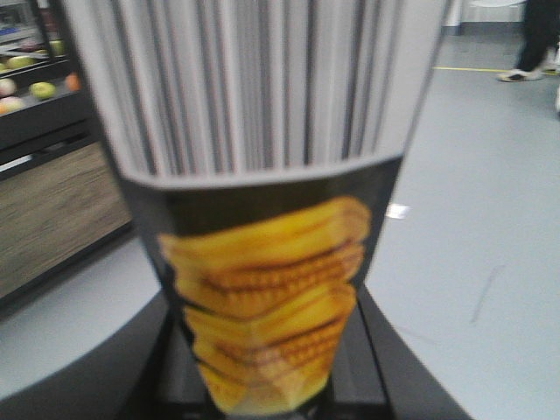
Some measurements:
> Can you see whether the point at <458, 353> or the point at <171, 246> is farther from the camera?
the point at <458, 353>
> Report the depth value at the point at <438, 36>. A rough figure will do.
about 0.06 meters
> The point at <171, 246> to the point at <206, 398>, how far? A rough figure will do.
about 0.04 meters
